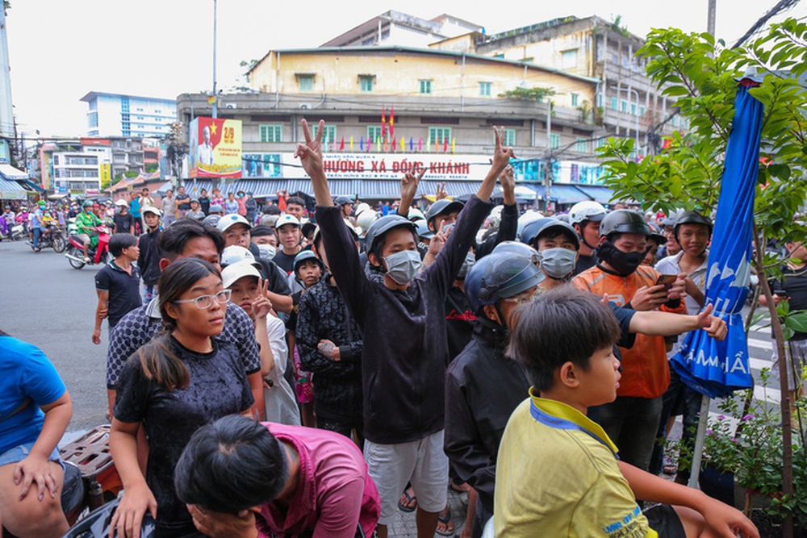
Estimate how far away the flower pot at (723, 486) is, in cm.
293.8
